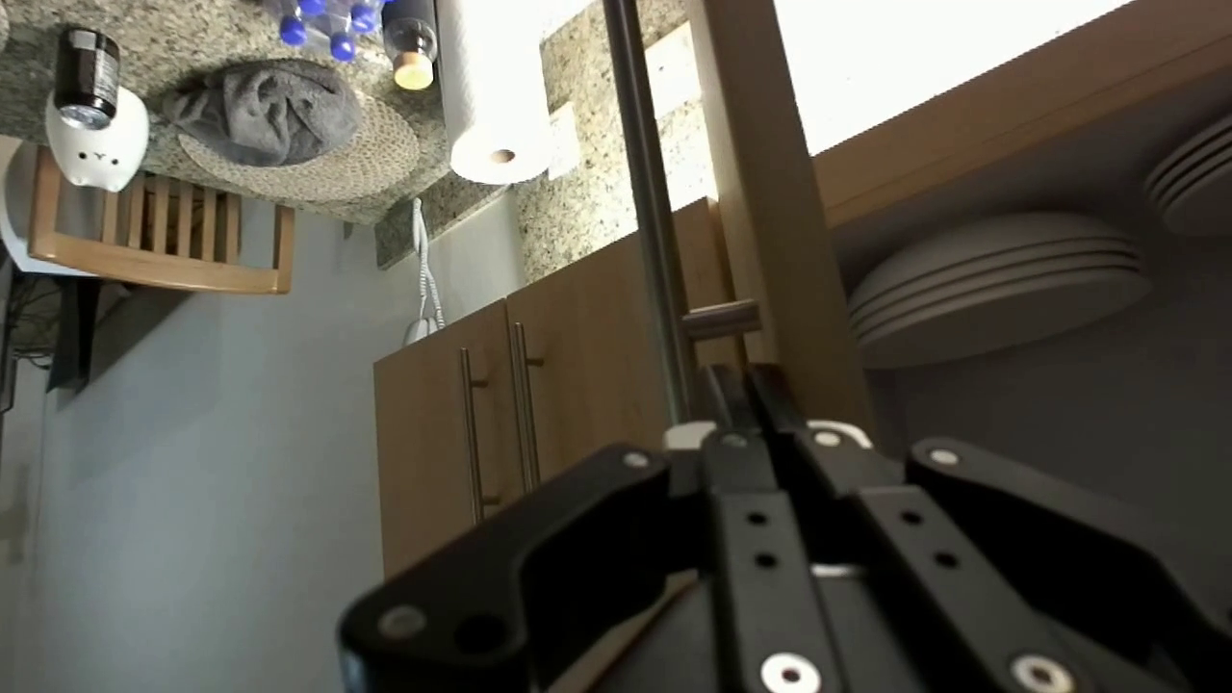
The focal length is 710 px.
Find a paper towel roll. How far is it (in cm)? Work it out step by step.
Location: (494, 94)
Opposite edges: (442, 96), (544, 85)
Apparent span = sqrt((544 - 442)^2 + (96 - 85)^2) = 103 px
Physical span: about 15.1 cm
Distance = focal length * physical span / apparent span = 710 * 15.1 / 103 = 104.1 cm
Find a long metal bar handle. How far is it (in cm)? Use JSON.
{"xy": [473, 383], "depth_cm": 76.6}
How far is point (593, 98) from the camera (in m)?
1.14
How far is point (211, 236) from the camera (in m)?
1.52
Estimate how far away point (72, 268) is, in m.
1.32
